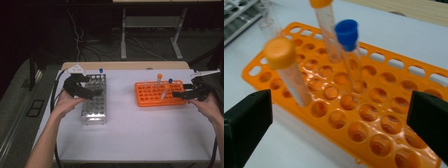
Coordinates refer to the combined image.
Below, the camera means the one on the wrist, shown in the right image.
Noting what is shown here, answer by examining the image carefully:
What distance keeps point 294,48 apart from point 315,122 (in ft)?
0.27

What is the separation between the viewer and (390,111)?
15.1cm

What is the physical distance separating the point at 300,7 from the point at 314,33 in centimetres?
17.5

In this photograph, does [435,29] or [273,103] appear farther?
[435,29]

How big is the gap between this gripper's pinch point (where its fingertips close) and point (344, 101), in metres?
0.05

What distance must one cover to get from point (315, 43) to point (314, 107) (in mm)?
97

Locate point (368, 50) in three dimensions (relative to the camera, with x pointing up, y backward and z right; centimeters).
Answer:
(4.1, -19.3, 4.0)

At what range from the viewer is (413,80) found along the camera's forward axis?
0.543 feet

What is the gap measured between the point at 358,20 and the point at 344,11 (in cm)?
4.2

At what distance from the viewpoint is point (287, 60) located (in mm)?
97

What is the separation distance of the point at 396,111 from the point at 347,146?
5.9 centimetres

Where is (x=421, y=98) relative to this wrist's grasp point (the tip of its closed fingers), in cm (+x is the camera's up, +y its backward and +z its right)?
(-0.1, 3.2, 4.4)

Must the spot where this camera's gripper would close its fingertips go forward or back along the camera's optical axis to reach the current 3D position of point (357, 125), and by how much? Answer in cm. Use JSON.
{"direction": "forward", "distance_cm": 3.6}

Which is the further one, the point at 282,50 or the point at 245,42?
the point at 245,42

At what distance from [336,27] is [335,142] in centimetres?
10.3

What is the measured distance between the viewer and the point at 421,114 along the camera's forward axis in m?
0.08

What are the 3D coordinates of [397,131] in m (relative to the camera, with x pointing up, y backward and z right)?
(-0.044, -0.144, 0.056)

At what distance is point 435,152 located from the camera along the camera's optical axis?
3.01 inches

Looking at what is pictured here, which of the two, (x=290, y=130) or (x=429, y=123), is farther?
(x=290, y=130)

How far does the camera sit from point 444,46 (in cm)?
24.2

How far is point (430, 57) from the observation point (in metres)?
0.23

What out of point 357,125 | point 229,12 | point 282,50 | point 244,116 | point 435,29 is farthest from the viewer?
point 229,12

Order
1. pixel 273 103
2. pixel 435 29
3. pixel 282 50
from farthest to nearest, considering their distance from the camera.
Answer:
pixel 435 29 > pixel 273 103 > pixel 282 50

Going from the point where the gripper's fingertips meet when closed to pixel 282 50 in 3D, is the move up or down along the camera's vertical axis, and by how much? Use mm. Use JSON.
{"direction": "up", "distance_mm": 28}

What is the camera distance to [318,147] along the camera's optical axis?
184mm

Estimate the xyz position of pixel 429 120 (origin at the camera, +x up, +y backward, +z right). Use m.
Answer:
(-0.018, -0.078, 0.045)

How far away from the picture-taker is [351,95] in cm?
16.5
